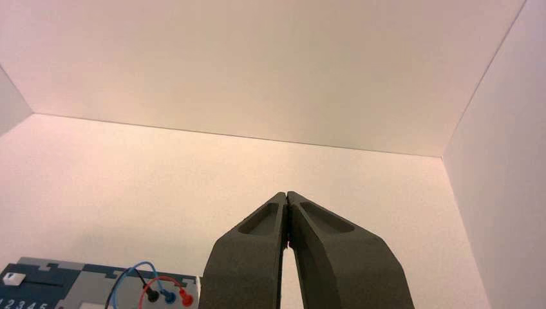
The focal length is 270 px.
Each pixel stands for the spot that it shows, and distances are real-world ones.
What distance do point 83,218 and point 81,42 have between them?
1.296 ft

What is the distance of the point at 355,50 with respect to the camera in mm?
519

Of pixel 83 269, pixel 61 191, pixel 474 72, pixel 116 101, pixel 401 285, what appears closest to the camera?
pixel 401 285

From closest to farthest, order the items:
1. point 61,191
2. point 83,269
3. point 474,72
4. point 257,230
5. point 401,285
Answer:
1. point 401,285
2. point 257,230
3. point 83,269
4. point 474,72
5. point 61,191

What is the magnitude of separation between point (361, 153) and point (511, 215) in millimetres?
299

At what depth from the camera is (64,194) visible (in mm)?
580

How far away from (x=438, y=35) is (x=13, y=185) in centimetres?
91.8

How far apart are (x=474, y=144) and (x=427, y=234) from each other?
198mm

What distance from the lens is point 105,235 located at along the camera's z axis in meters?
0.511

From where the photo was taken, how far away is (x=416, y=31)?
0.480 m

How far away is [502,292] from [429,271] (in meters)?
0.100

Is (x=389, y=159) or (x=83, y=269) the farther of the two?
(x=389, y=159)

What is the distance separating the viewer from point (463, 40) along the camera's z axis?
477 mm

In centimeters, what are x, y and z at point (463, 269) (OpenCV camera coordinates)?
(32.2, 19.6, 45.5)

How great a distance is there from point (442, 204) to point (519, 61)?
0.918ft

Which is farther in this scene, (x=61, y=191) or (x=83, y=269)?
(x=61, y=191)

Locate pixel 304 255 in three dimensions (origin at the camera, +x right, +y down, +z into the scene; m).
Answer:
(0.013, 0.040, 0.108)

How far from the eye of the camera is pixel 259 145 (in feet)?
2.239

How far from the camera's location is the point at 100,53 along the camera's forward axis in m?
0.627

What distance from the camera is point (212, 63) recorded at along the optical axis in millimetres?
590

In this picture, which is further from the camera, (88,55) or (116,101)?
(116,101)

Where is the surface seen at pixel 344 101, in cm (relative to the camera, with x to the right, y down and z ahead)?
(15.7, -11.1, 59.2)

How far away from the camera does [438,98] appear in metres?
0.552
